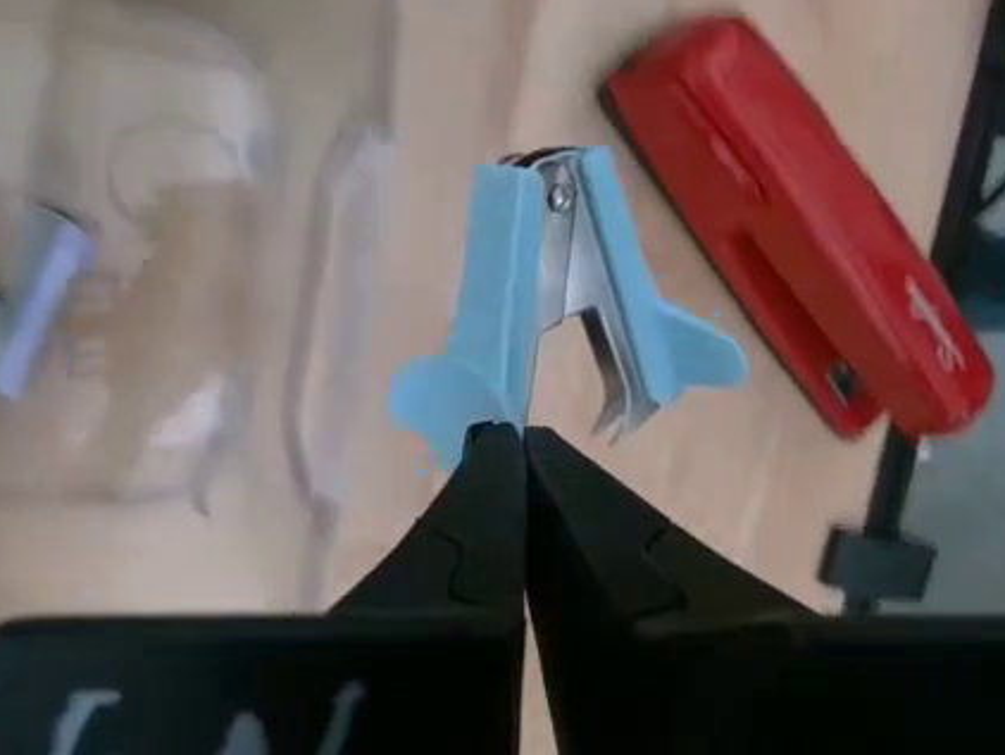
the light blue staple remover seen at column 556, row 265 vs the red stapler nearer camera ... The light blue staple remover.
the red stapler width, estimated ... 0.057 m.
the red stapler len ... 0.158 m.
